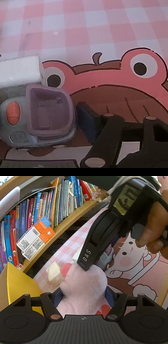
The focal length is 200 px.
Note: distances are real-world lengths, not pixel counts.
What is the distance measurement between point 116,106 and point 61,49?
0.083 m

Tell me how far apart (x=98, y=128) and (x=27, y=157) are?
0.274 feet

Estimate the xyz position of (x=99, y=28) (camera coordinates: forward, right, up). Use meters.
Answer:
(0.215, 0.019, 0.062)

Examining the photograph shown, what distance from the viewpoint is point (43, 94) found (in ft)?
0.398

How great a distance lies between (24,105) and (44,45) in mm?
105

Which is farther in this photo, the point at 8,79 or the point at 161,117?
the point at 161,117

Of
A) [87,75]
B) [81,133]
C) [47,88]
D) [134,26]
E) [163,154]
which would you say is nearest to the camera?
[163,154]

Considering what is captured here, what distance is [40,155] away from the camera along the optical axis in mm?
152

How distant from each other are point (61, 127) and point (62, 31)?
0.131 m

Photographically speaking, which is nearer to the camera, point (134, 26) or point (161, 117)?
point (161, 117)

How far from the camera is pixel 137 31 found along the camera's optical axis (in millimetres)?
212

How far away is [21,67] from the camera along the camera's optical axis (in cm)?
14.2

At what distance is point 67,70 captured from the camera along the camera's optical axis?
0.190m

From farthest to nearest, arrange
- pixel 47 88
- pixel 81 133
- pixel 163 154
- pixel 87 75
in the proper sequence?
pixel 87 75 → pixel 81 133 → pixel 47 88 → pixel 163 154

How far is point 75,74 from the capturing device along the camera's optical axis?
18.8 centimetres

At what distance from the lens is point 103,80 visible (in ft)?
0.606

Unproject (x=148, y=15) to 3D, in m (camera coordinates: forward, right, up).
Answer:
(0.225, 0.084, 0.081)

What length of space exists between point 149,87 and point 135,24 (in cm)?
8.0

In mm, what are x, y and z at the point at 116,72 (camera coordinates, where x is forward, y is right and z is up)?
(188, 32, 10)

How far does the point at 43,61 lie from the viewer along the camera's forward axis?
196 mm

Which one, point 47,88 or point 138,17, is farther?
point 138,17

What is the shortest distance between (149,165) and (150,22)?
195 millimetres

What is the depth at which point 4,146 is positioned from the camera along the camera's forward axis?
0.154 m
